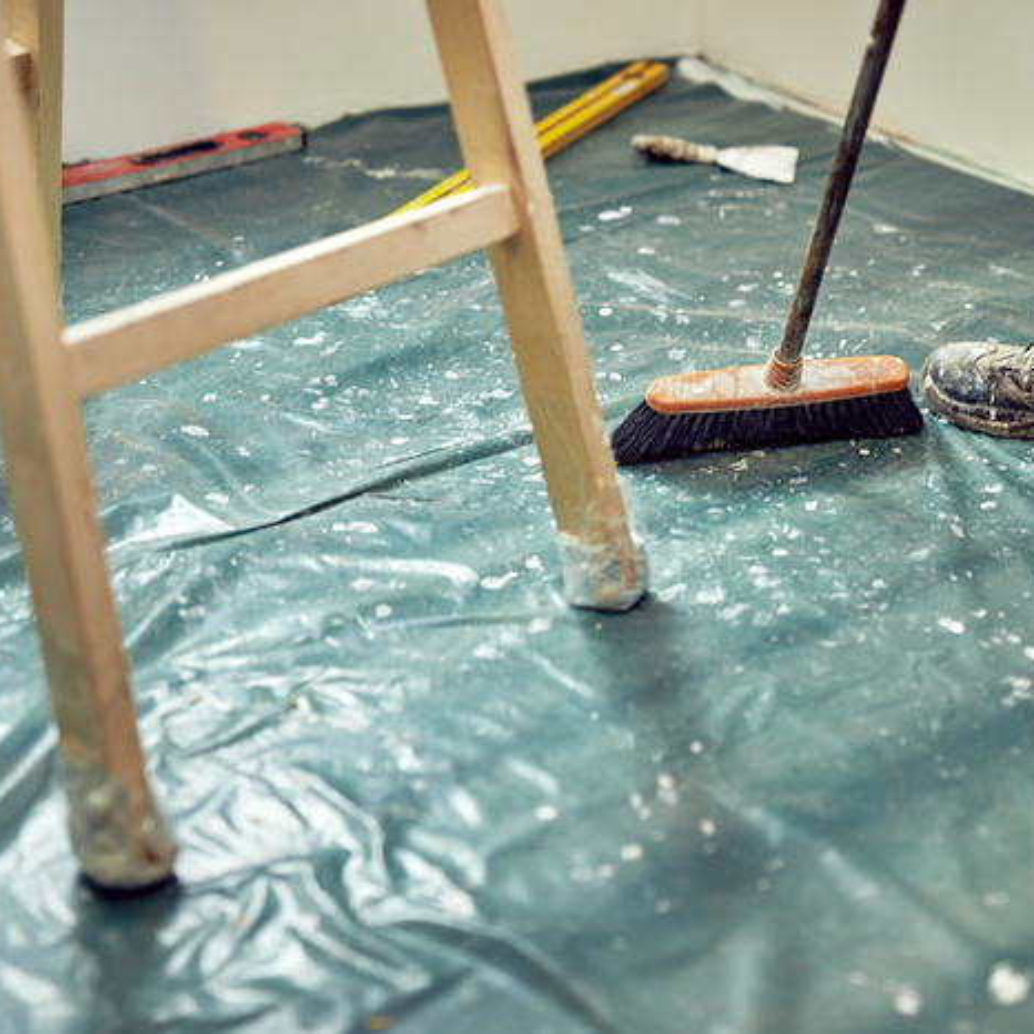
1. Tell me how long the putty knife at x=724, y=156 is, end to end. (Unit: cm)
22cm
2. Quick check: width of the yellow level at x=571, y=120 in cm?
5cm
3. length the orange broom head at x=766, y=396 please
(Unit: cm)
24cm
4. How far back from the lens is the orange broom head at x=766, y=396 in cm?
164cm
